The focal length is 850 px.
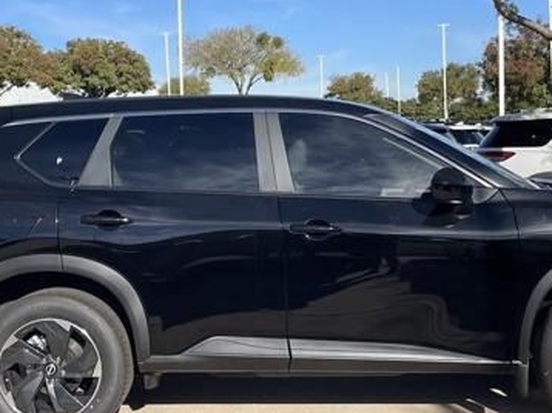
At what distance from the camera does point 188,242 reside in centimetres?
445

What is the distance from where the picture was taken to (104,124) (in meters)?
4.75

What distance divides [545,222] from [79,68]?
181 ft

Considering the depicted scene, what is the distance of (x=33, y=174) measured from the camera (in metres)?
4.67

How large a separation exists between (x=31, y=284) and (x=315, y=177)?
1644mm

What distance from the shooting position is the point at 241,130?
4.66 metres

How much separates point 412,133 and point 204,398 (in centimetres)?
207

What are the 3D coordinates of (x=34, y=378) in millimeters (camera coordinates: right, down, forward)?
(-1272, 905, 4624)

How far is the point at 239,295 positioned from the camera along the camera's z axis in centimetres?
444

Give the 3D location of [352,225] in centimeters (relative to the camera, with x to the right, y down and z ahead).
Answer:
(40, 10, 439)

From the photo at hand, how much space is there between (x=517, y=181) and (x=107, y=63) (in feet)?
183

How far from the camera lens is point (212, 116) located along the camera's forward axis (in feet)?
15.4

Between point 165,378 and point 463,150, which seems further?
point 165,378

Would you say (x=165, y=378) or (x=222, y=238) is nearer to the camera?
(x=222, y=238)

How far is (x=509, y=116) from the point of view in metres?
11.0

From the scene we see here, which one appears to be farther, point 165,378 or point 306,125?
point 165,378

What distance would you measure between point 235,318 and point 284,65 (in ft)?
198

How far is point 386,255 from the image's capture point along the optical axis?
436cm

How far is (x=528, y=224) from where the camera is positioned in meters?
4.34

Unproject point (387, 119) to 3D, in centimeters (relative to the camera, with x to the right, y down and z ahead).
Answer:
(62, -48, 463)

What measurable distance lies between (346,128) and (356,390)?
5.57 feet
